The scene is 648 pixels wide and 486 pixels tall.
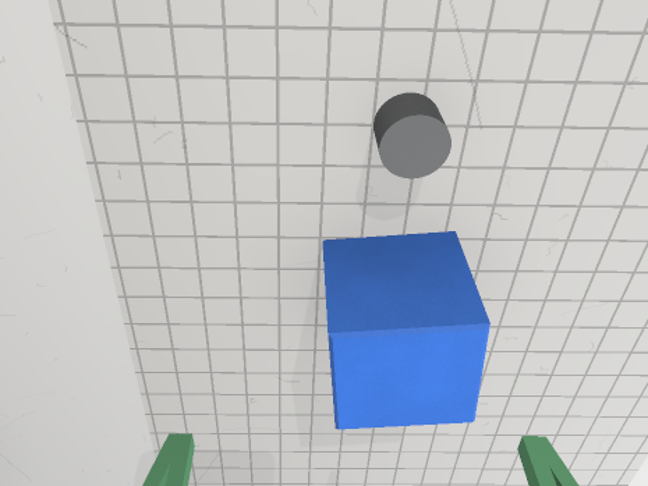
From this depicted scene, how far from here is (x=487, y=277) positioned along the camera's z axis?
228mm

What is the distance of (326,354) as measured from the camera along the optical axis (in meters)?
0.252

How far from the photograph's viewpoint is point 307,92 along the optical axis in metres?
0.177

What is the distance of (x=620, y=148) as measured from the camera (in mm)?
194

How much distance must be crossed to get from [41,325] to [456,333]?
0.170 m

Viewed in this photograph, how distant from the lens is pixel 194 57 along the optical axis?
0.168 meters

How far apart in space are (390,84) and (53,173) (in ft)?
0.386

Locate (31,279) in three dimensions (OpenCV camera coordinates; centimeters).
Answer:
(-11.5, 1.4, 22.0)

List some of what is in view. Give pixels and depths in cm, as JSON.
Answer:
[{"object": "block", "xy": [403, 330], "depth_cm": 17.5}, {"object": "cap", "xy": [411, 135], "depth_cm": 16.9}]

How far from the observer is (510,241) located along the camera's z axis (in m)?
0.217

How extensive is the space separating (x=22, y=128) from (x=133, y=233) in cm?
5.1

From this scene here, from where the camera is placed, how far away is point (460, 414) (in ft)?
0.656

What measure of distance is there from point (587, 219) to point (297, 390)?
5.69 inches

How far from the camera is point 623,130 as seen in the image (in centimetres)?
19.0

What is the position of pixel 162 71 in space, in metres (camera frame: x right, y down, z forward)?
(-0.050, -0.053, 0.171)

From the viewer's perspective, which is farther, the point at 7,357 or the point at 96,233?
the point at 7,357
